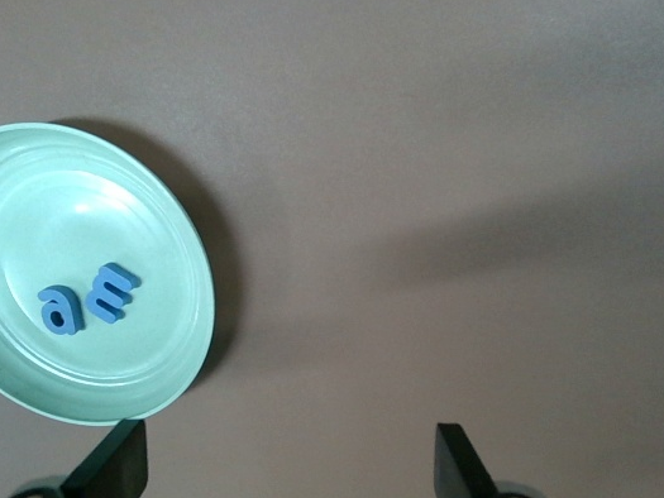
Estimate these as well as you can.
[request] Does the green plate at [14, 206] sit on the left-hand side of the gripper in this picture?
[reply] Yes
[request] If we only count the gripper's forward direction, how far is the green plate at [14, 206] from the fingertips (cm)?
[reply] Around 15.7 centimetres forward.
